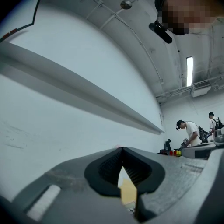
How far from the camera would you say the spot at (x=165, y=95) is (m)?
2.340 m

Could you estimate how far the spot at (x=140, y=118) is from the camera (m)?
1.016 m

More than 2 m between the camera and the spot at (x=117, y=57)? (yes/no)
no

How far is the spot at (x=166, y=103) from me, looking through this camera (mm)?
2891 mm

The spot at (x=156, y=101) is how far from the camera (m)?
2.499 m

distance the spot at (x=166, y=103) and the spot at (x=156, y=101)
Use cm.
109.4 cm

